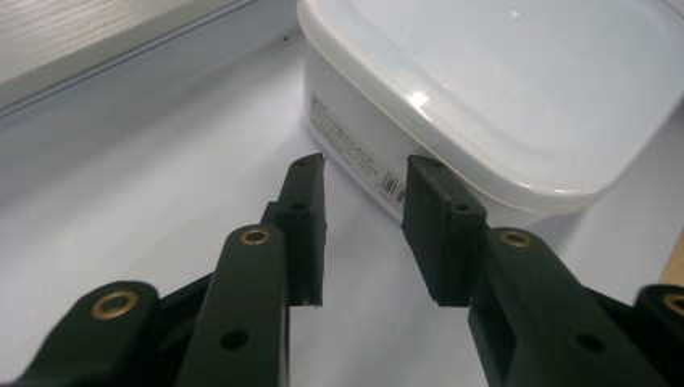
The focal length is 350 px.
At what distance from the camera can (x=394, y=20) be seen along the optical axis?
105 millimetres

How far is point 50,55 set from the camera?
0.464 ft

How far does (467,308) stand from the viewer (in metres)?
0.135

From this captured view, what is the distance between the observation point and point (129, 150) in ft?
0.473

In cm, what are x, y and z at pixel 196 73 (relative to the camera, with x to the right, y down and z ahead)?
(-7.0, -5.8, 16.8)

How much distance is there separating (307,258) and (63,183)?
0.366 feet

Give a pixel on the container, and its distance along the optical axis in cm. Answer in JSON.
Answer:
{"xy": [499, 89], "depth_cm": 10.8}

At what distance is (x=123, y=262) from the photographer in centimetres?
12.4

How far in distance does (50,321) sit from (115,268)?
0.076 feet

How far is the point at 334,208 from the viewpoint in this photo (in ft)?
0.479

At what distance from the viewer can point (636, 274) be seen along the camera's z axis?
0.154 m

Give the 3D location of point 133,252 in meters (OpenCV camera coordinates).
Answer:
(-0.076, 0.021, 0.126)

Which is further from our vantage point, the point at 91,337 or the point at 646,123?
the point at 646,123

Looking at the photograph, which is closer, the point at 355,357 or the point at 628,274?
the point at 355,357

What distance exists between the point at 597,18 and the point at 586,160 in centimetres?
7.0

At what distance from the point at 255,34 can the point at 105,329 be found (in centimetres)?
16.9

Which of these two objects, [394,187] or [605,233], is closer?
[394,187]

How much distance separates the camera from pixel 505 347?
2.75 inches
